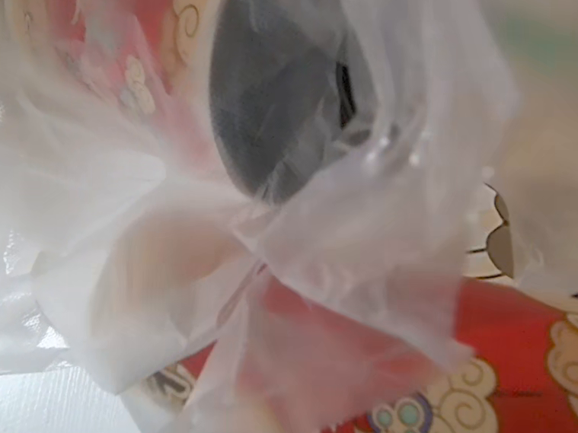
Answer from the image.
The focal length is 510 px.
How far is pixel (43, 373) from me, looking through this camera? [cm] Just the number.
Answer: 28.6
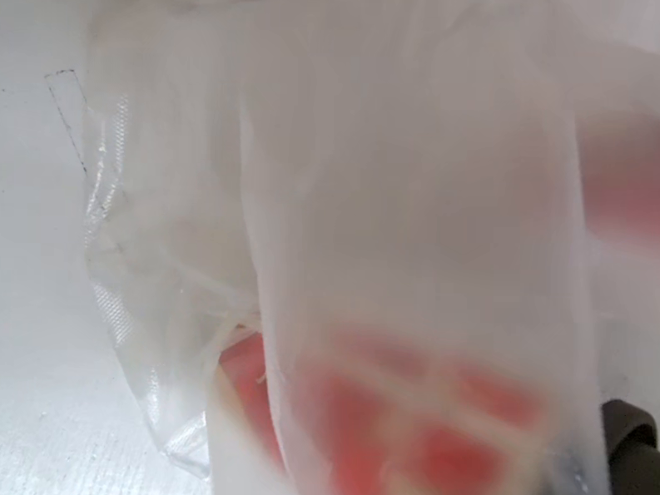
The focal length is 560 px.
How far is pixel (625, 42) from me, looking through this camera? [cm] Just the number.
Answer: 47.5
